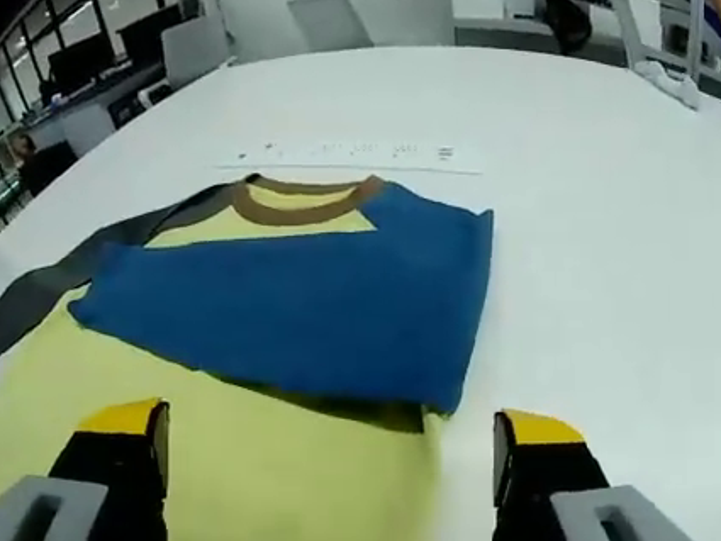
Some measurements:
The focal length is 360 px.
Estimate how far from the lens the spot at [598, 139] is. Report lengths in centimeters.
34 centimeters
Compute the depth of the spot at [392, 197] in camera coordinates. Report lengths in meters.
0.29 meters
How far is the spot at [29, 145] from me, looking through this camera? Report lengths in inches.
69 inches
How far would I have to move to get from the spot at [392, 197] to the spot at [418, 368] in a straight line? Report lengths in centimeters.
16 centimeters
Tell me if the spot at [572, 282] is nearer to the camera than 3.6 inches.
No
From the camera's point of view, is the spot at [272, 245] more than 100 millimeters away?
Yes
